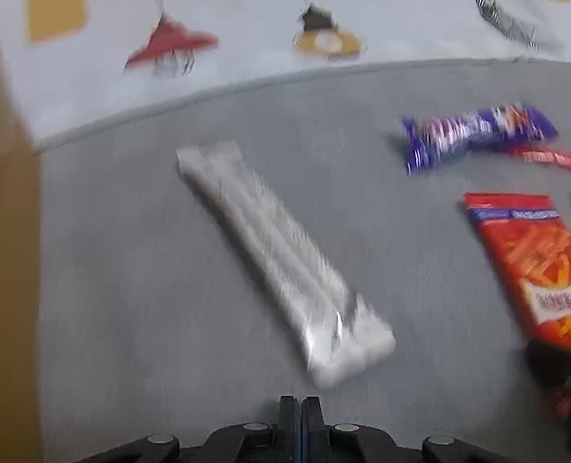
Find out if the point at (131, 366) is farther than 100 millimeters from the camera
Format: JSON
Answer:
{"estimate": true}
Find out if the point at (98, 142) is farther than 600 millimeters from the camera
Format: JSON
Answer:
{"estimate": false}
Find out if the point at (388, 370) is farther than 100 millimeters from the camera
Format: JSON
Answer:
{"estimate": true}
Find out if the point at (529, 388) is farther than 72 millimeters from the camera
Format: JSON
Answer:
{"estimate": true}
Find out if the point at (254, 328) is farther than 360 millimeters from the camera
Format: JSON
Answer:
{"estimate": false}
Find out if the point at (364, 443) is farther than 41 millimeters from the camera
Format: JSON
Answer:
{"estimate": true}
